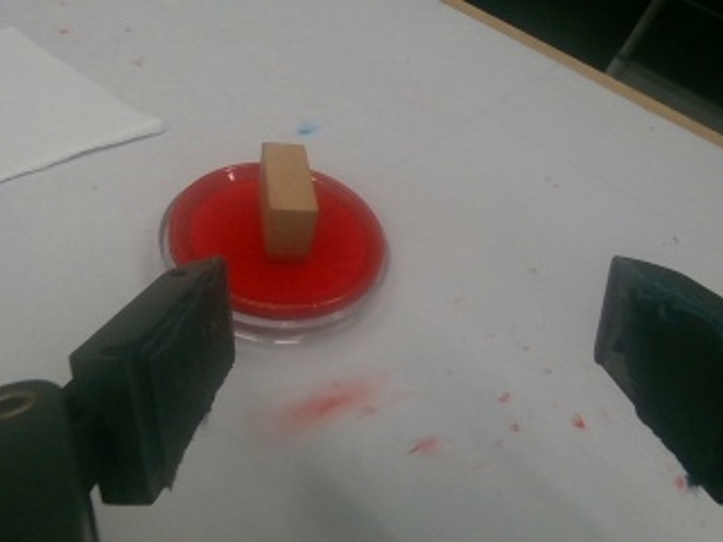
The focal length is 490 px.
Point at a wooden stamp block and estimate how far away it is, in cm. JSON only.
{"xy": [288, 202], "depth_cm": 15.0}
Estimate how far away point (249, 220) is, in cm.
17.5
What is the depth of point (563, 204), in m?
0.265
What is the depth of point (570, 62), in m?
0.485
